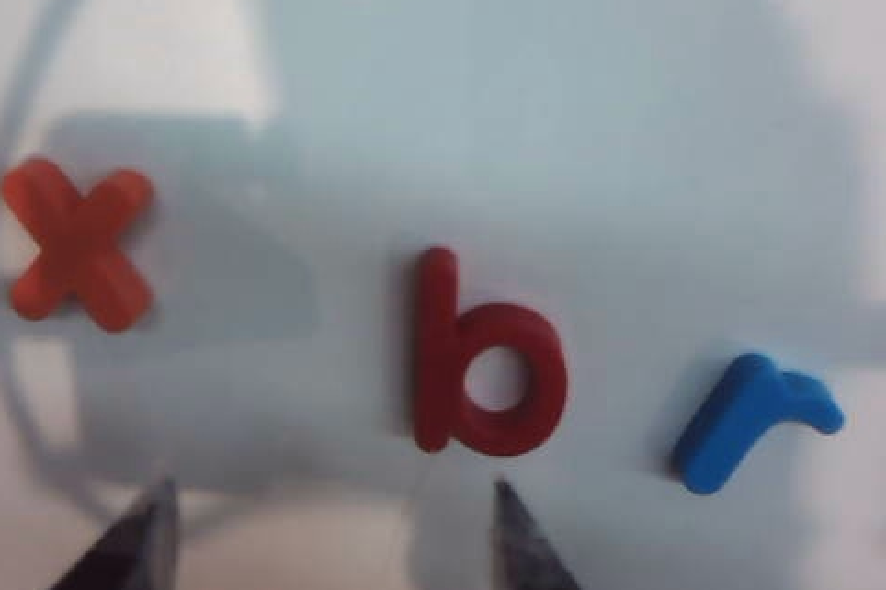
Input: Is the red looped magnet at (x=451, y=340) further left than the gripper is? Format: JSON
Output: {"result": false}
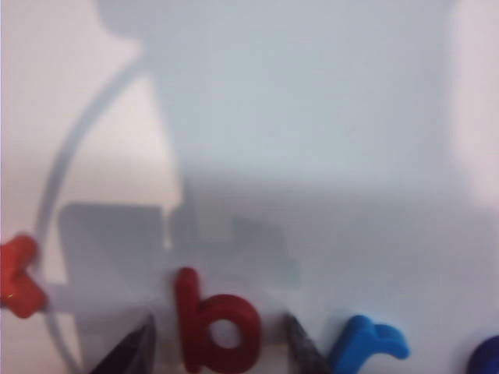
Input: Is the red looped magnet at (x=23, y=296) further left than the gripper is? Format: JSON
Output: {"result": true}
